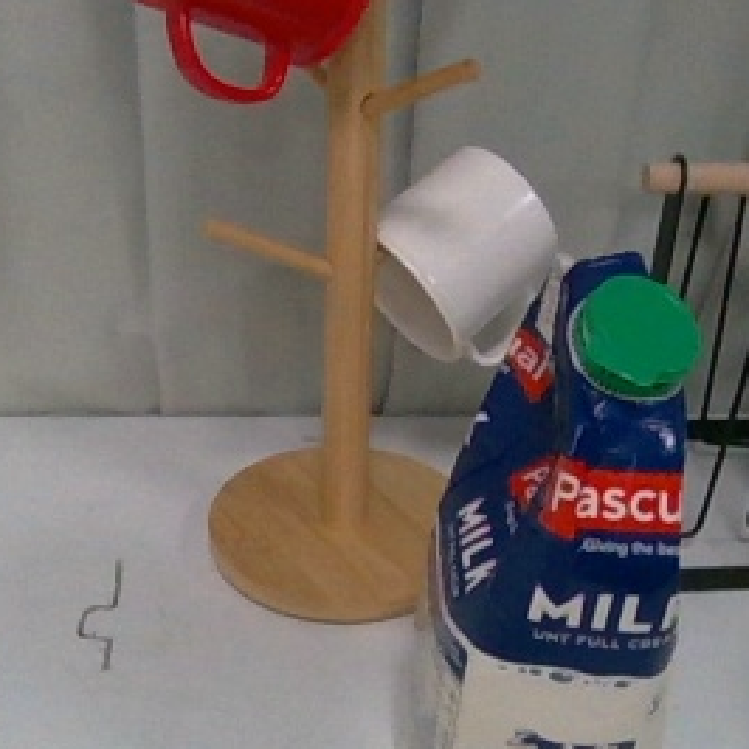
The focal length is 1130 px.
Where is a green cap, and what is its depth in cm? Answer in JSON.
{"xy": [634, 325], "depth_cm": 27.8}
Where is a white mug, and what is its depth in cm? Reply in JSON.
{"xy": [466, 235], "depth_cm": 45.7}
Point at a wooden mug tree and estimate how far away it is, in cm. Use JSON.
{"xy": [319, 530], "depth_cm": 51.7}
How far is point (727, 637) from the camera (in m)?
0.482
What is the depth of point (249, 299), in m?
0.570
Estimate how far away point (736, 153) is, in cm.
54.7
